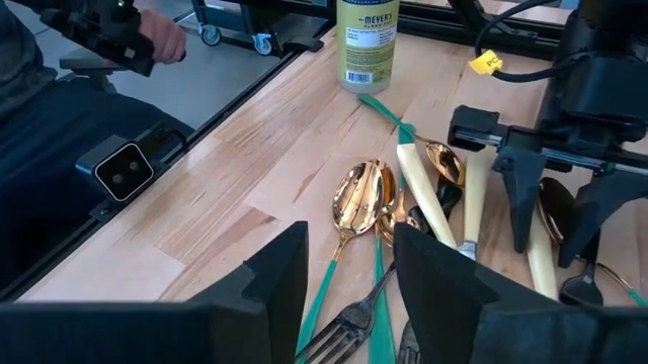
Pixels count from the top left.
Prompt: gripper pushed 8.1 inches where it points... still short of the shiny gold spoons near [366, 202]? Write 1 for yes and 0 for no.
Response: 0

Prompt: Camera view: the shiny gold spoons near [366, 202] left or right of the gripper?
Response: right

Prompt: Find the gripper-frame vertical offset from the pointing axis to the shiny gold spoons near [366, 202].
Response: 2.3 inches down

